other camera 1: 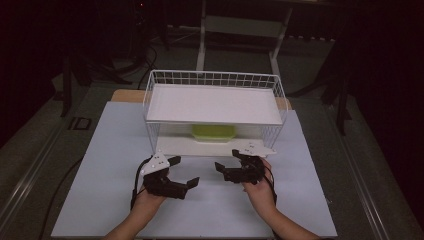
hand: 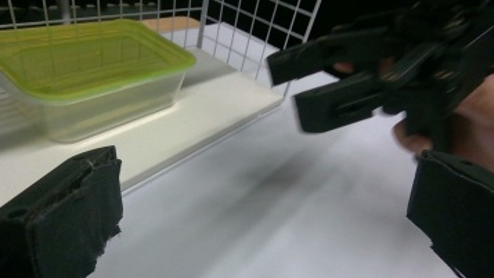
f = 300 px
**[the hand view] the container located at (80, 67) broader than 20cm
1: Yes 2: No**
2

